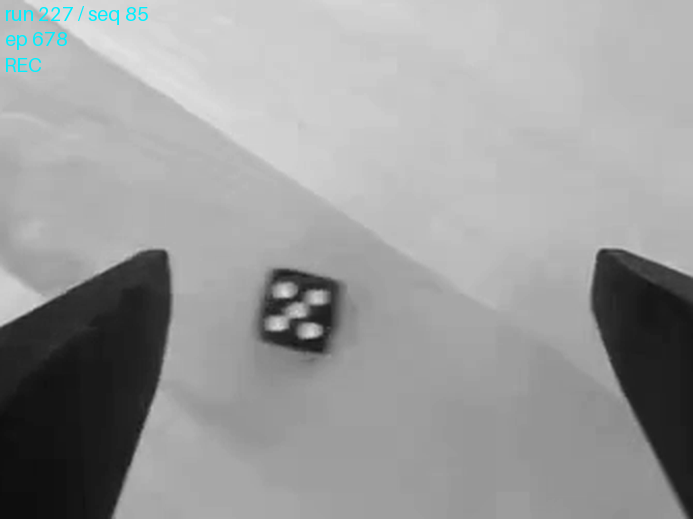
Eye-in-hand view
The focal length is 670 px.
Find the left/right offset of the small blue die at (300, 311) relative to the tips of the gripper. left: 1.5 cm
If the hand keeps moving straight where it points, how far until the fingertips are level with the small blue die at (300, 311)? 1.3 cm
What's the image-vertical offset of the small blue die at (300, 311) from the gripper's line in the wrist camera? down: 1.4 cm
